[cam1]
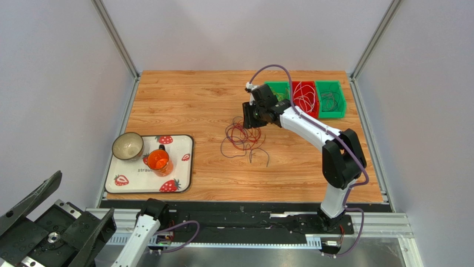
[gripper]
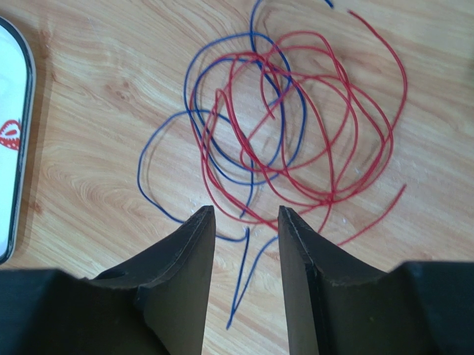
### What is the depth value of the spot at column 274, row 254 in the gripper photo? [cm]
26.8

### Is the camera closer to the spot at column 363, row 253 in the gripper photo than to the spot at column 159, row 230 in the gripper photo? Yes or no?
Yes

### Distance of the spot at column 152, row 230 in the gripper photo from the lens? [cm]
30.2

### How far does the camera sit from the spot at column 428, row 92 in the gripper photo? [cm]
20.5

